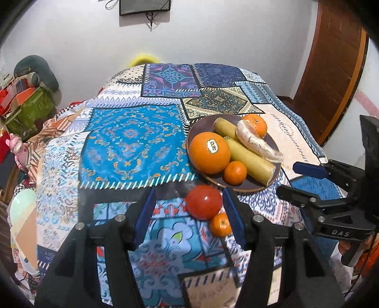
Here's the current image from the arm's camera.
- I need to know which of the brown plate @ [251, 184] and the red tomato @ [204, 201] is farther from the camera.
= brown plate
- The smaller tangerine @ [235, 172] less wide than 1 centimeter? Yes or no?
= no
- Between the smaller tangerine @ [235, 172] and the cloth-covered table @ [133, 142], which is further from where the shot was taken?
= cloth-covered table
- In this picture, how far from the camera is the small tangerine @ [220, 224] in cm? Leave out the unit.
= 17
